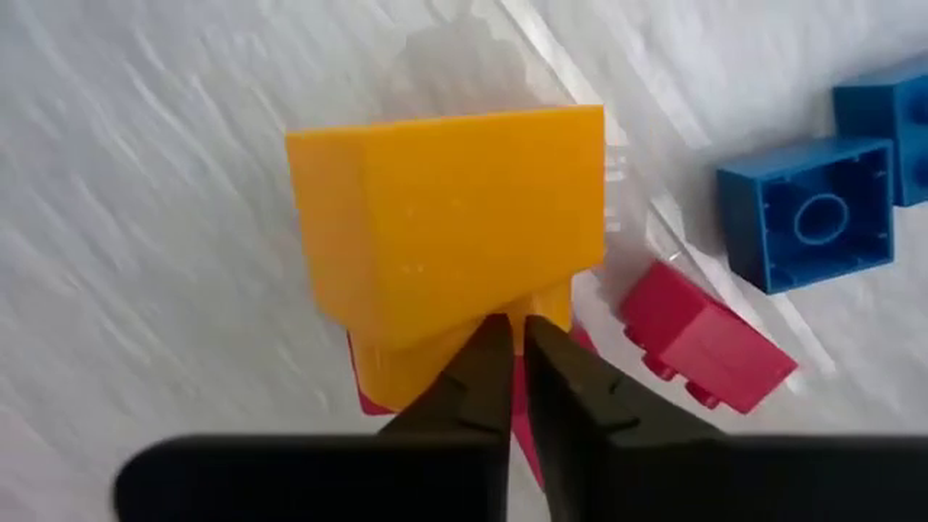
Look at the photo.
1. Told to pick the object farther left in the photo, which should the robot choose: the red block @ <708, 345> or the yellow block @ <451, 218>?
the yellow block
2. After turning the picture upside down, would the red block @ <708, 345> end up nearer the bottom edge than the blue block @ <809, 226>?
no
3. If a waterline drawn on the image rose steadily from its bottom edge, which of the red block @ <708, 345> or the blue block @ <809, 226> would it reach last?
the blue block
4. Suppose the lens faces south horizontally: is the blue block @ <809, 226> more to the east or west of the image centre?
west
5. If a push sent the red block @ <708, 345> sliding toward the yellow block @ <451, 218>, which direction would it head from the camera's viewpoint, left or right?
left
